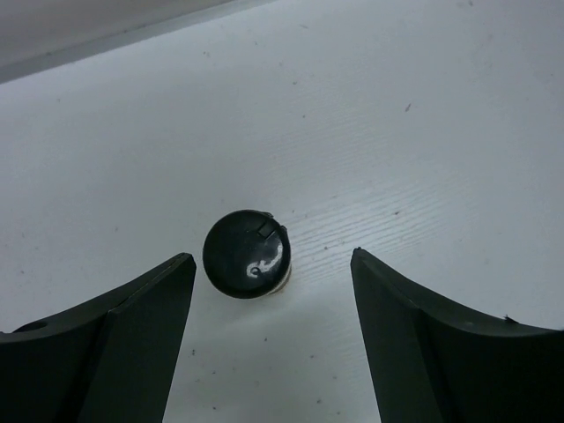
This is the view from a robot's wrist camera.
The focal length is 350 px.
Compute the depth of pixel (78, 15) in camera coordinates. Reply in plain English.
The estimated depth of pixel (78, 15) from the camera is 0.302 m.
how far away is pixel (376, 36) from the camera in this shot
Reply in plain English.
Pixel (376, 36) sits 0.301 m from the camera.
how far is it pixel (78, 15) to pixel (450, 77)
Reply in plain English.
From pixel (78, 15) to pixel (450, 77) it is 0.328 m.
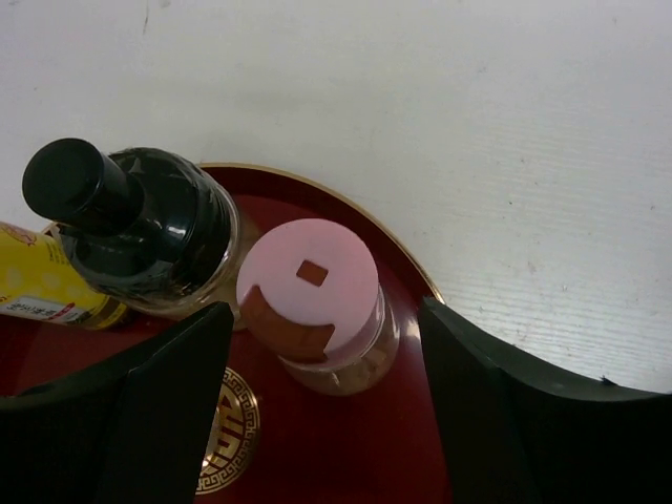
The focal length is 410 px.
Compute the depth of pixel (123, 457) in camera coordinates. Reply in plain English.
The estimated depth of pixel (123, 457) from the camera is 0.076 m.
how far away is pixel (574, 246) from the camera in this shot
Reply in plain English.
Pixel (574, 246) sits 0.233 m from the camera.
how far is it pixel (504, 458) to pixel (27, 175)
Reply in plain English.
From pixel (504, 458) to pixel (27, 175) it is 0.139 m.
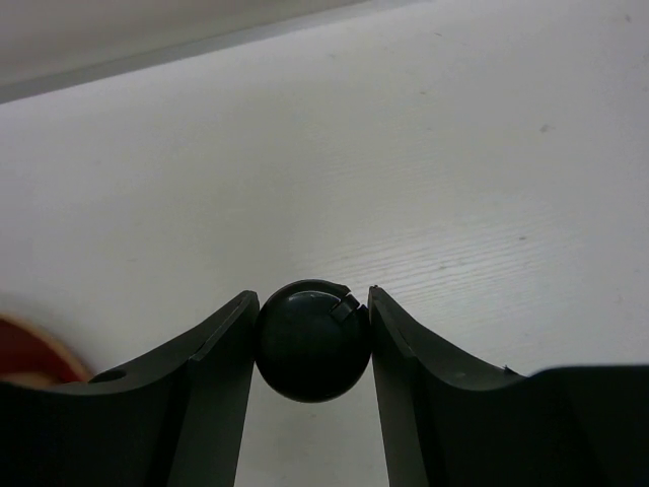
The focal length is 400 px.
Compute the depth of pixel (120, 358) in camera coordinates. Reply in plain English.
The estimated depth of pixel (120, 358) from the camera is 0.288 m.
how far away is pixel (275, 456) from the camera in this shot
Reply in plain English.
Pixel (275, 456) sits 0.264 m from the camera.
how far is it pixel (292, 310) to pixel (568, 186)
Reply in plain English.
From pixel (292, 310) to pixel (568, 186) it is 0.253 m.
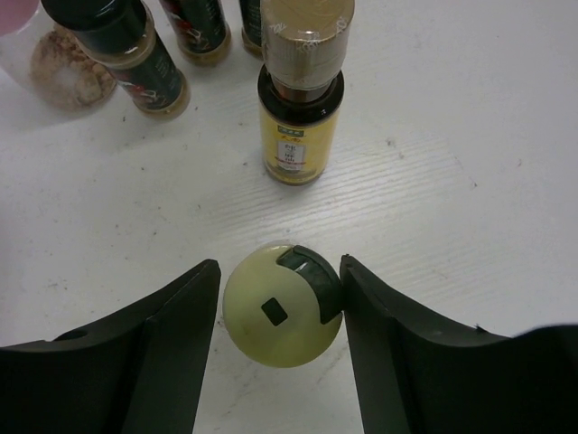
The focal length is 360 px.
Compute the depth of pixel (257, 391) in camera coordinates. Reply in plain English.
The estimated depth of pixel (257, 391) from the camera is 0.230 m.
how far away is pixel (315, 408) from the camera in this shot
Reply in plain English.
Pixel (315, 408) sits 0.230 m from the camera.
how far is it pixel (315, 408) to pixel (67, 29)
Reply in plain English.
From pixel (315, 408) to pixel (67, 29) it is 0.248 m.
